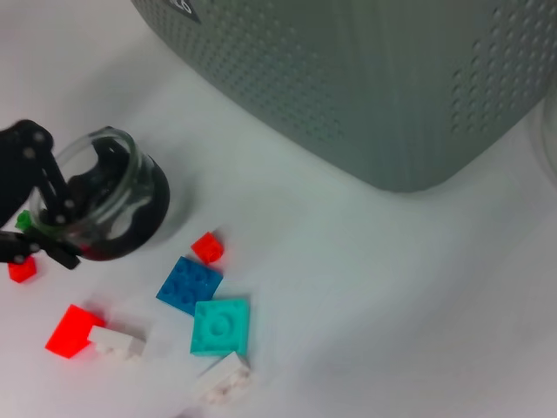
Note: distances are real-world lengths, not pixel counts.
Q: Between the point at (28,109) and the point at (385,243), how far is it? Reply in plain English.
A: Close to 0.352 m.
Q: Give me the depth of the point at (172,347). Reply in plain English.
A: 0.328 m or so.
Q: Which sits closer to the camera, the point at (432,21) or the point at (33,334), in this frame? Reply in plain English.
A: That's the point at (432,21).
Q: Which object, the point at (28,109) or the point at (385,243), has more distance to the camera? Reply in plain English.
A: It would be the point at (28,109).
